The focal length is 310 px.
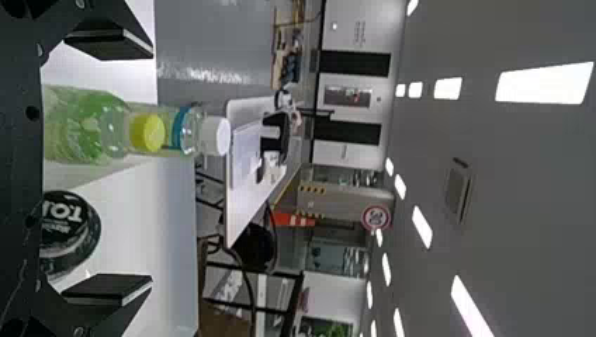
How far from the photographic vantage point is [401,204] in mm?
6955

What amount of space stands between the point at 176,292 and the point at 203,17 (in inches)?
97.33

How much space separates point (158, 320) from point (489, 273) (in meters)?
3.529

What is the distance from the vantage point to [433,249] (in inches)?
185.70

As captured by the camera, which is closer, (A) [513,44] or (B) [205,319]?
(B) [205,319]

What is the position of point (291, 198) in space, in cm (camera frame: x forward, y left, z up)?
(837.3, 18.5, -86.1)

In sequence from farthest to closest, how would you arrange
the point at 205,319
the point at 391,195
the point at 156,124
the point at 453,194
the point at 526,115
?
1. the point at 391,195
2. the point at 453,194
3. the point at 526,115
4. the point at 205,319
5. the point at 156,124

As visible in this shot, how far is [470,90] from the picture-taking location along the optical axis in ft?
13.325

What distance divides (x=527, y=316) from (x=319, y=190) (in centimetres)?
600.7

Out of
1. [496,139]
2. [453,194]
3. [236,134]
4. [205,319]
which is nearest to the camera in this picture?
[236,134]

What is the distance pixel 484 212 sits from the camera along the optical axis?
336.3cm

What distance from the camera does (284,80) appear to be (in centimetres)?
504.8

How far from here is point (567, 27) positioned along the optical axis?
2.424 m

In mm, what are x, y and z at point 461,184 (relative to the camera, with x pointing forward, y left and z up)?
(3942, -2127, -225)

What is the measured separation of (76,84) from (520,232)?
332.9 cm

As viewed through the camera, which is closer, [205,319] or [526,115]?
[205,319]

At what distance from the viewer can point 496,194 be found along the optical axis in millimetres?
3152

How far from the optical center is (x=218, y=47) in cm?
275.5

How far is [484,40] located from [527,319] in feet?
10.471

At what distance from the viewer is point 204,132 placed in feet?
0.976

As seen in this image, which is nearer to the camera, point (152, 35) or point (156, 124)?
point (156, 124)

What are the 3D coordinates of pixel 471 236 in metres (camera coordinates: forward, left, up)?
(3.588, -2.056, -0.824)

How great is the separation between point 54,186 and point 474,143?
427.3 cm
